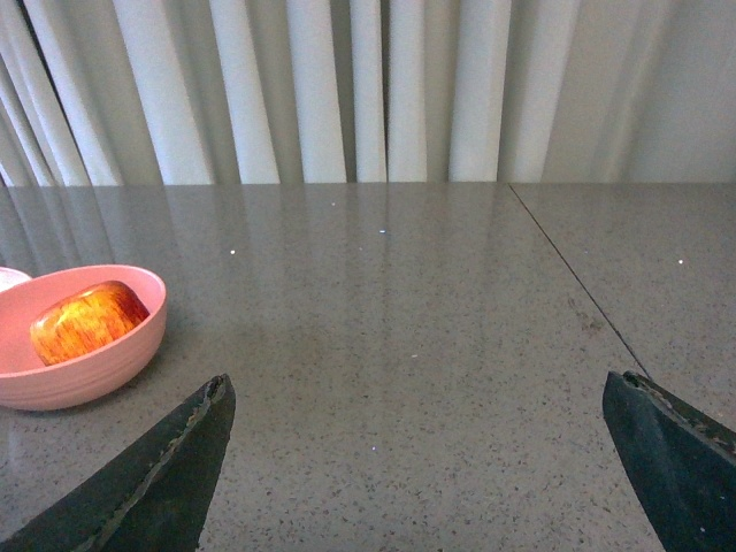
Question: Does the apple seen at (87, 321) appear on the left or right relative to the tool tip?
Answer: Left, that's it.

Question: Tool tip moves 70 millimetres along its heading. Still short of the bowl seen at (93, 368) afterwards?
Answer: yes

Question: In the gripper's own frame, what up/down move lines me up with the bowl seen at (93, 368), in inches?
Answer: In the gripper's own frame, the vertical correction needed to align with the bowl seen at (93, 368) is 4.2 inches down.

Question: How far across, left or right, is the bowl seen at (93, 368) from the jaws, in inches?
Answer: 6.6 inches left.

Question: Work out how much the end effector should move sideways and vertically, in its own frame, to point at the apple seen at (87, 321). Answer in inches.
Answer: It's 7.5 inches left and 3.9 inches down in the gripper's frame.

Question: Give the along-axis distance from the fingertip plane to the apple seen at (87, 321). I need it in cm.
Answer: Around 16.6 centimetres forward.

